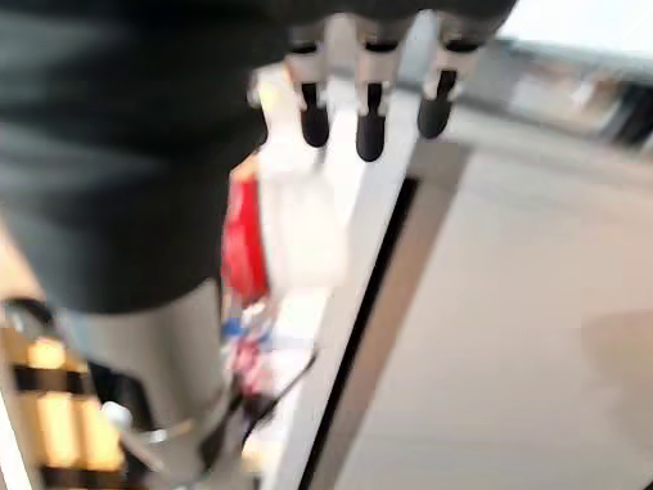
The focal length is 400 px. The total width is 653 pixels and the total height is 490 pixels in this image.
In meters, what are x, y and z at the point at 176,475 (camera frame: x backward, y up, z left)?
(-0.178, -0.102, 0.066)

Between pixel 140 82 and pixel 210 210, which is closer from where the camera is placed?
pixel 140 82

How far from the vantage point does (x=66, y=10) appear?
0.04 meters

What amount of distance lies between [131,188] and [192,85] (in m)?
0.02

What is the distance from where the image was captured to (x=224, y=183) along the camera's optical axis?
8.5cm

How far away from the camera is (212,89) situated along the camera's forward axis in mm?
64

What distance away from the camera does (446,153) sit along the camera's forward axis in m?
0.41

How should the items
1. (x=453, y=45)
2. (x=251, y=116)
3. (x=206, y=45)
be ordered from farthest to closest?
(x=453, y=45) > (x=251, y=116) > (x=206, y=45)

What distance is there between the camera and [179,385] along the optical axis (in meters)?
0.13

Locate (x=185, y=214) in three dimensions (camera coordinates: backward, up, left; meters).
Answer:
(-0.084, 0.006, 0.029)

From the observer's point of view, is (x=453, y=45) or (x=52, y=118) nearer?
(x=52, y=118)

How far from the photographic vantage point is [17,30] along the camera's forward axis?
0.05m

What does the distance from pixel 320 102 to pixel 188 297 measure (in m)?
0.11

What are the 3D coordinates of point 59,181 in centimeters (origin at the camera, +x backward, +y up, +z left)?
(-6.8, 1.1, 4.6)

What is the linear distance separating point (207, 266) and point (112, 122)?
4.9cm

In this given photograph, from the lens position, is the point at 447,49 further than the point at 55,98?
Yes

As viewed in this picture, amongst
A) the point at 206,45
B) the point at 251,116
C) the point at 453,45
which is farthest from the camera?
the point at 453,45

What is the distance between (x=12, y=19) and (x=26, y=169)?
2.7 cm

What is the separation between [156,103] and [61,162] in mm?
20

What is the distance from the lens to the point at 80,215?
0.07 meters

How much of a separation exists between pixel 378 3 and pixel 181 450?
0.17 m

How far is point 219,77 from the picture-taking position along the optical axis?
6.2 cm

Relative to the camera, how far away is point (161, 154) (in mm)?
69
